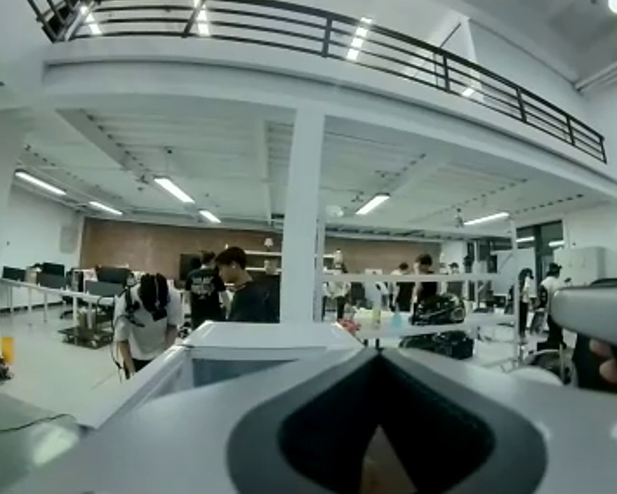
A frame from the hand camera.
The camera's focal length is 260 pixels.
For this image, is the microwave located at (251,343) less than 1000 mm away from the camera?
Yes.
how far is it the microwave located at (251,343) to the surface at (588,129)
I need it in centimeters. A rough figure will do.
555 cm.
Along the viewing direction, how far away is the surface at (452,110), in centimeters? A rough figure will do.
184 cm.
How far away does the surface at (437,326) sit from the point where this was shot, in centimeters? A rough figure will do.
186 cm.
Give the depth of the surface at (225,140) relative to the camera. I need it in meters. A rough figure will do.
2.86 m.
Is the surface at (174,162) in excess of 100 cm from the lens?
Yes.
